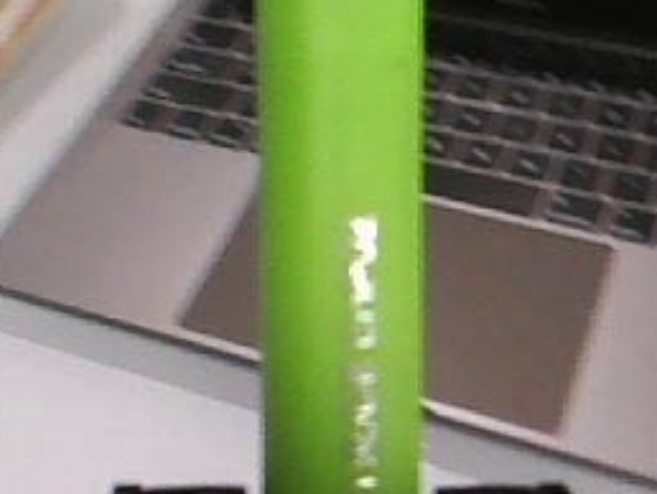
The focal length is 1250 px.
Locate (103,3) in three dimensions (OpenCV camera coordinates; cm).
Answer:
(-10.5, -11.4, 58.5)

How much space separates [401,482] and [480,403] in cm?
30.1

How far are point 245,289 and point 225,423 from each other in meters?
0.053

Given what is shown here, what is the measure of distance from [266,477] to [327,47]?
0.124 feet

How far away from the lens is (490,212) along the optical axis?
463 mm

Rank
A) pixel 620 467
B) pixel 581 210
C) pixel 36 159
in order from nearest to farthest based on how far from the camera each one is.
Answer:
1. pixel 620 467
2. pixel 581 210
3. pixel 36 159

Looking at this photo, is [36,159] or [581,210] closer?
[581,210]

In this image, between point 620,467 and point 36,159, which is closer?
point 620,467

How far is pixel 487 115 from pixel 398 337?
400 millimetres

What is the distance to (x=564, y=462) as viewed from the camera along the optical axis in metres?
0.396

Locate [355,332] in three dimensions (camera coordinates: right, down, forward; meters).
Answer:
(0.002, 0.007, 0.105)

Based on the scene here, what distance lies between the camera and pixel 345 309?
10.5cm

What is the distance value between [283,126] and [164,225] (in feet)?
1.208

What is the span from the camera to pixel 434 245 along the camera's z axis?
452 millimetres

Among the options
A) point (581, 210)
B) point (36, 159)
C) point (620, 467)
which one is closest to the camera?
point (620, 467)

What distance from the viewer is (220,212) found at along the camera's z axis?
47.2 centimetres

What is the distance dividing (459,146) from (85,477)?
19.1 centimetres

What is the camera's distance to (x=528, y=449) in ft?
1.311

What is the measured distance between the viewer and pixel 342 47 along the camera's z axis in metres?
0.103

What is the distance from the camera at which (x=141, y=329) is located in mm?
438

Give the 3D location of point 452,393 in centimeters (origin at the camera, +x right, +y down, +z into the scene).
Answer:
(4.0, 4.8, 40.8)

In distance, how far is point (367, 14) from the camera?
0.339 feet
